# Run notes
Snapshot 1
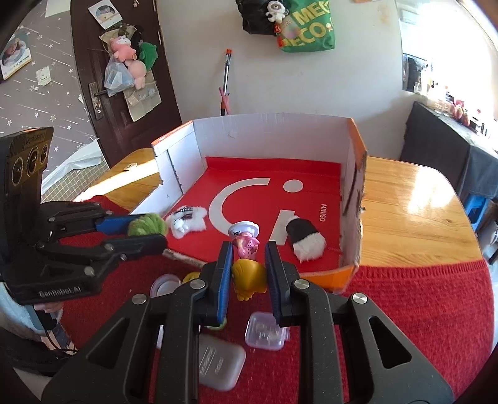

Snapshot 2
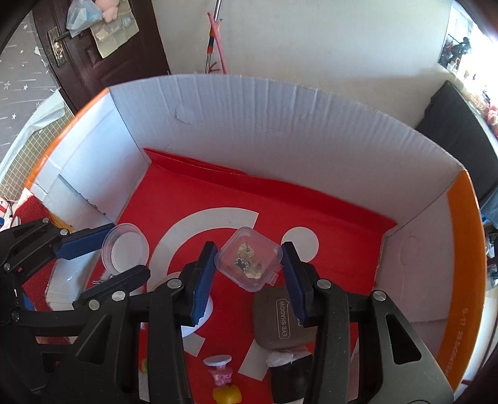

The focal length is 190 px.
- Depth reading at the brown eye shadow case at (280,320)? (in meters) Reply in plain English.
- 0.115 m or so.
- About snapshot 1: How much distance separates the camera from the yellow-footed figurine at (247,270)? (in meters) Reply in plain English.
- Depth: 0.101 m.
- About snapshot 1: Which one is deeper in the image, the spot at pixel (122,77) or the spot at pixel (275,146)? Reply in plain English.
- The spot at pixel (122,77) is further.
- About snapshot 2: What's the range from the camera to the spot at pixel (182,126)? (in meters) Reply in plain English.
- Maybe 0.125 m.
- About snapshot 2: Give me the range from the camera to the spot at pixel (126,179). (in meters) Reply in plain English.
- Its depth is about 0.164 m.
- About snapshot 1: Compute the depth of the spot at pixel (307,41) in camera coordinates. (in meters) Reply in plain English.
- Estimated at 0.694 m.
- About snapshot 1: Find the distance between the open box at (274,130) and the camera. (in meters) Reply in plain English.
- Depth: 0.291 m.
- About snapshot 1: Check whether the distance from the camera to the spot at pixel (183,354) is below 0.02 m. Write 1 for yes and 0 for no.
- 0
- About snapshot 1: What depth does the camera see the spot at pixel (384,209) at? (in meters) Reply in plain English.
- 0.238 m, roughly.
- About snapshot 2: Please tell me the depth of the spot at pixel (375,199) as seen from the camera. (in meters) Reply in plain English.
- The spot at pixel (375,199) sits about 0.115 m away.
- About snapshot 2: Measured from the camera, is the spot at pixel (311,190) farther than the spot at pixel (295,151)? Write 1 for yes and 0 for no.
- 1
